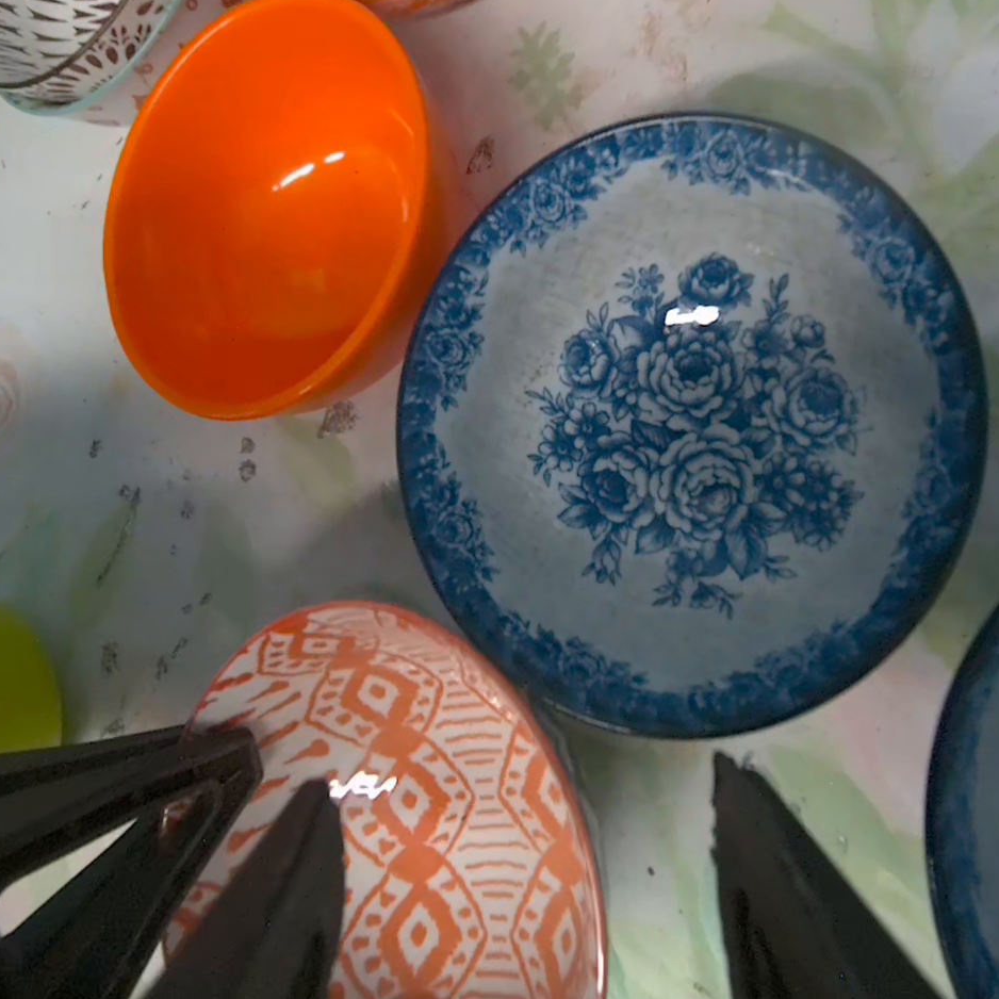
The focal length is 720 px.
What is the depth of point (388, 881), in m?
0.16
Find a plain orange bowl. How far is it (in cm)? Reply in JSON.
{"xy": [277, 213], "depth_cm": 23.6}
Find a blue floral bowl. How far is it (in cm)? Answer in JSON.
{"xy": [695, 412], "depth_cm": 18.4}
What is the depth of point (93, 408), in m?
0.30
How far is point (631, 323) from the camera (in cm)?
18.9
